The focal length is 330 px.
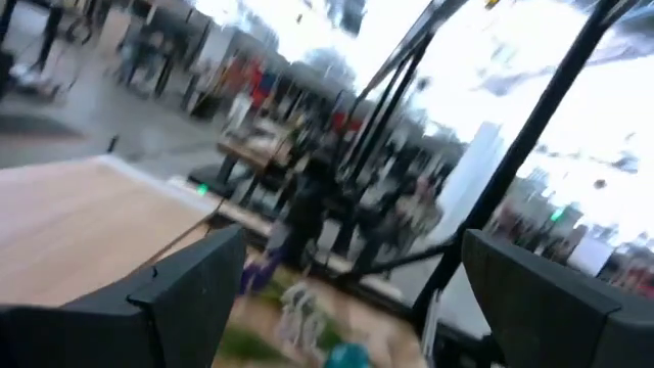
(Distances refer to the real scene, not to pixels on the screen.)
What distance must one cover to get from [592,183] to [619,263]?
2.793 feet

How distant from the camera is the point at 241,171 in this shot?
7.434 feet

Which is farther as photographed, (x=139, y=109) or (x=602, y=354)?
(x=139, y=109)

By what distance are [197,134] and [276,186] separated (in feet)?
15.301

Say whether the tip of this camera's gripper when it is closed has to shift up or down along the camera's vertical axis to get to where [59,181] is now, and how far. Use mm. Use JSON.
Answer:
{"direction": "up", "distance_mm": 25}

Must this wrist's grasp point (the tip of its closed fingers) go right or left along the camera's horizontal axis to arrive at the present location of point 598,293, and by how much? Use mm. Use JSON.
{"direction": "right", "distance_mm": 44}

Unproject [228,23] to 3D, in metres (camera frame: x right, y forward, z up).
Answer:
(-1.389, 4.522, 2.252)

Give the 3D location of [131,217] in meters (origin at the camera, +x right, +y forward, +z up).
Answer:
(-0.238, 0.395, -0.037)

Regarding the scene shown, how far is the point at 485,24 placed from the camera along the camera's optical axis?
3.685 metres

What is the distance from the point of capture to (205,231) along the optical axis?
0.771 metres

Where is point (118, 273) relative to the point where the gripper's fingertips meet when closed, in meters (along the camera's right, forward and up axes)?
(-0.203, 0.189, -0.060)

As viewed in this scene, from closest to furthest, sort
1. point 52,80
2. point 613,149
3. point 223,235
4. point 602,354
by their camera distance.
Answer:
1. point 602,354
2. point 223,235
3. point 613,149
4. point 52,80

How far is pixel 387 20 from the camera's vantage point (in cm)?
412.3

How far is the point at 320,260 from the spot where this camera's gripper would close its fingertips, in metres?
0.797

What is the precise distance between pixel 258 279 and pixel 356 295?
30.7 centimetres

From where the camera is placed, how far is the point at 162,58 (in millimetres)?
4687

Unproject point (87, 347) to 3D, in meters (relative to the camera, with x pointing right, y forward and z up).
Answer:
(-0.032, 0.043, -0.021)

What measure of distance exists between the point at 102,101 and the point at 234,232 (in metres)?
5.266

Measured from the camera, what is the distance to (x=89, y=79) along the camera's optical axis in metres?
4.306

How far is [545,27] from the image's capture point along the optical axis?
3578 mm

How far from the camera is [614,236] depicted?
11.429ft

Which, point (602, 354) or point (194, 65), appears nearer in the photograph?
point (602, 354)

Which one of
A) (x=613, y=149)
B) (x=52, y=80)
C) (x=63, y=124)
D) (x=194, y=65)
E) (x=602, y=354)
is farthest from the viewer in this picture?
(x=194, y=65)

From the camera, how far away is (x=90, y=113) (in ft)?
12.166

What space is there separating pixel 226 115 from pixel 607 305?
16.616ft

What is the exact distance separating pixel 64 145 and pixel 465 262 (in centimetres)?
352.7

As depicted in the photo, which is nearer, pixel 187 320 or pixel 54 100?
pixel 187 320
